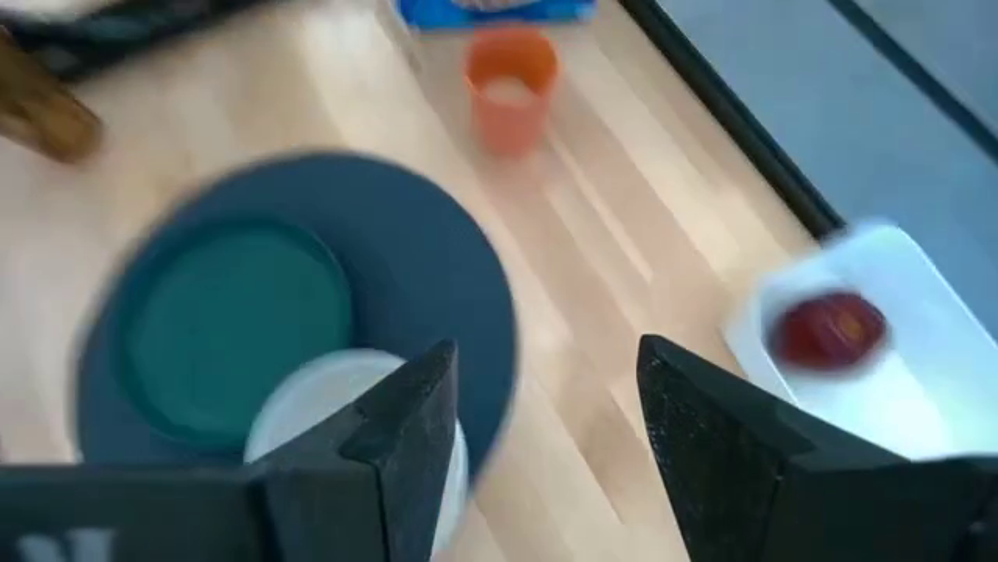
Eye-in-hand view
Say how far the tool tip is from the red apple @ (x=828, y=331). 34.5 cm
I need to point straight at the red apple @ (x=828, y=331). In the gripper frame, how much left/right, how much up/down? right: 23.0 cm / down: 10.9 cm
